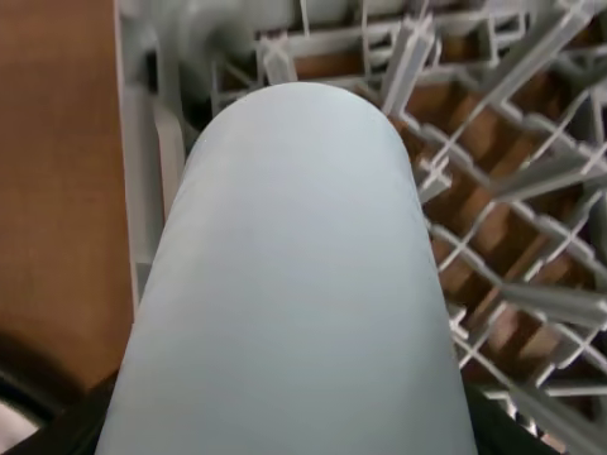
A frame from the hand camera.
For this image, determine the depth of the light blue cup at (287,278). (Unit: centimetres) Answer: 7 centimetres
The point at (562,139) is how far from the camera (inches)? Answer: 8 inches
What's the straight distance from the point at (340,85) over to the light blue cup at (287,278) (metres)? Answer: 0.19 metres
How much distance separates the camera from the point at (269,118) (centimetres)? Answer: 9 centimetres
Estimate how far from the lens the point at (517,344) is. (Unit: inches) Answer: 9 inches
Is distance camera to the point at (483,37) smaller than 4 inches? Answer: No
